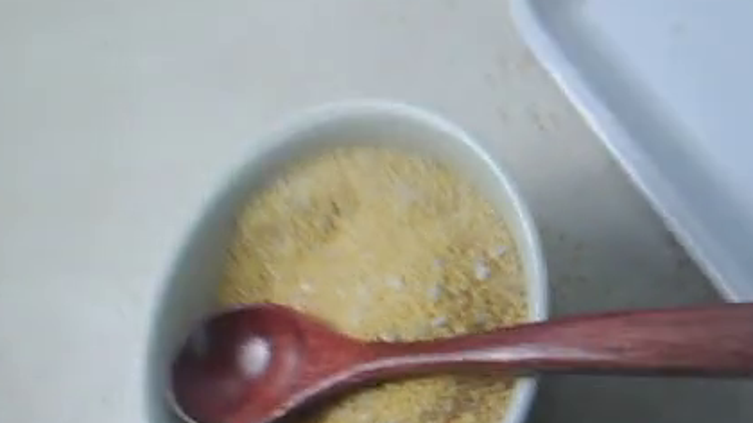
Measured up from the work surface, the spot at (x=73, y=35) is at zero centimetres.
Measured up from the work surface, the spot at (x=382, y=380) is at five centimetres.
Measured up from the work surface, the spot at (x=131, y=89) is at zero centimetres.
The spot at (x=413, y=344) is six centimetres above the work surface.
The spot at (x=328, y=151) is five centimetres above the work surface.
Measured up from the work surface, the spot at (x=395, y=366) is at five centimetres.
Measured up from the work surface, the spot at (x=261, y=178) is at five centimetres.
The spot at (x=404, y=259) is five centimetres above the work surface.
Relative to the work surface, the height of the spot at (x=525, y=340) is six centimetres.
